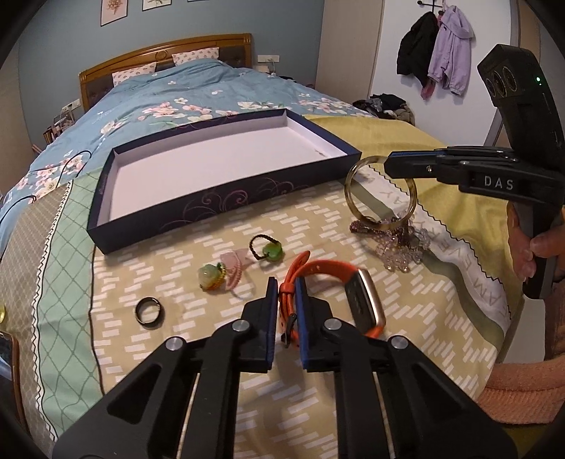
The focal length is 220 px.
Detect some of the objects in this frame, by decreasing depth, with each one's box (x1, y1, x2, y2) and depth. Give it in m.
- patterned pillow: [172, 47, 219, 66]; 1.338 m
- shallow rectangular box: [87, 109, 361, 254]; 0.218 m
- green bead ring: [249, 234, 284, 262]; 0.160 m

